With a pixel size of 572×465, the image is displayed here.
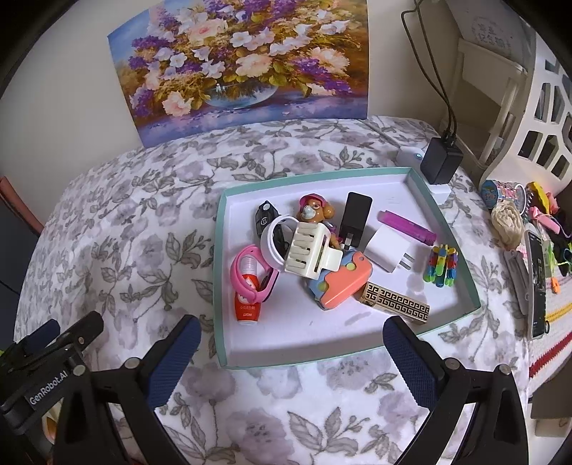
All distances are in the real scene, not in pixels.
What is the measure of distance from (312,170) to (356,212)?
13.9cm

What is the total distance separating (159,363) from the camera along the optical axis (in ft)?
0.212

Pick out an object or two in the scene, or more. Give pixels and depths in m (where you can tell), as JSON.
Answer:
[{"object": "red bottle", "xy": [246, 307], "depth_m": 0.215}, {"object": "phone", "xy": [535, 282]}, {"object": "black charger", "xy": [354, 215], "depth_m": 0.234}, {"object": "white rack", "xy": [547, 107]}, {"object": "white charger", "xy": [387, 246], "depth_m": 0.226}, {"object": "purple lighter", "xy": [408, 226], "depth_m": 0.256}]

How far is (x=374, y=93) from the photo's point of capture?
0.403 m

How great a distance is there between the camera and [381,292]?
21.3 cm

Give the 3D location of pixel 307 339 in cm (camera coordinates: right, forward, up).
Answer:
(1.8, 21.3, -9.0)

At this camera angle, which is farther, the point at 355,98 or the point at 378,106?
the point at 378,106

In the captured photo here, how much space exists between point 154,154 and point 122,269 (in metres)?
0.324

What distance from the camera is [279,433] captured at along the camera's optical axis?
0.544 ft

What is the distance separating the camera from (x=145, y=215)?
13.02 inches

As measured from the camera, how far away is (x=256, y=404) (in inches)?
7.23

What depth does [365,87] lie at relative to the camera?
35.5 cm

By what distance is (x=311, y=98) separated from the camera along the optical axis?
15.38 inches

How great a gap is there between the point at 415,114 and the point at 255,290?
0.595 m

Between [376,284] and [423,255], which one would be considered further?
[423,255]

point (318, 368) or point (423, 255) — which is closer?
point (318, 368)

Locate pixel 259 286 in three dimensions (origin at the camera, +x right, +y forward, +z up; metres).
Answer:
(-0.033, 0.234, -0.037)

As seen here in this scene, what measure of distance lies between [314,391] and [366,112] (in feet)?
1.716
